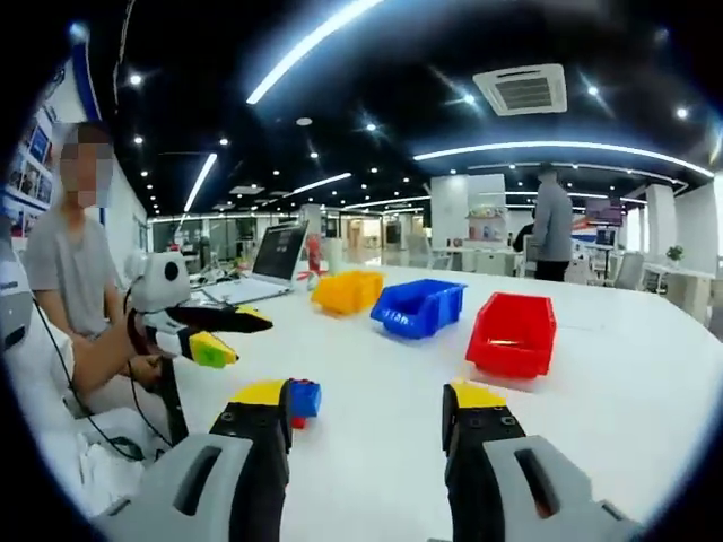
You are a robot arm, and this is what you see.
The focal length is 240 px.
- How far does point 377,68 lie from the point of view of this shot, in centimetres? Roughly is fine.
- 179 centimetres
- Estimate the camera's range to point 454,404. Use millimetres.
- 80 millimetres
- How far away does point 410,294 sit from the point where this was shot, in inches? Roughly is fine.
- 20 inches
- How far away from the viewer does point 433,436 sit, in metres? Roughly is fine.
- 0.18 metres
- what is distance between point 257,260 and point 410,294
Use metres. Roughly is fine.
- 0.75 metres
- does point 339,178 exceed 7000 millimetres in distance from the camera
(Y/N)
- N
